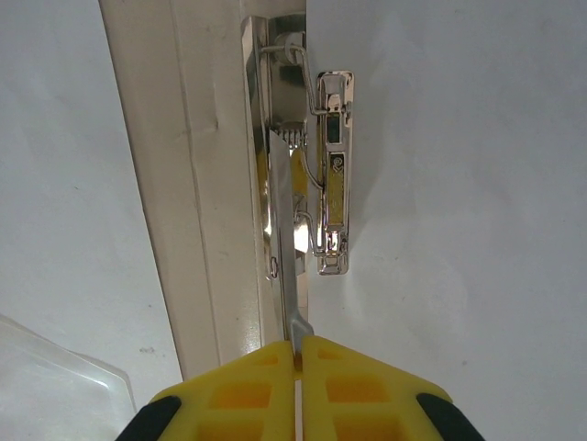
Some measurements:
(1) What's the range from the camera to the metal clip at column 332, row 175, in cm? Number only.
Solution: 11.2
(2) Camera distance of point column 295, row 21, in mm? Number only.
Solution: 99
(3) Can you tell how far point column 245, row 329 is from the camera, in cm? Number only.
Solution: 14.6
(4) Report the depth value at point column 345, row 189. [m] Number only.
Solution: 0.115
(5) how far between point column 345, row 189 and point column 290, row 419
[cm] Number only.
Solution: 7.3
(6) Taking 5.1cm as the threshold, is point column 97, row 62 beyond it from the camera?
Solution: Yes
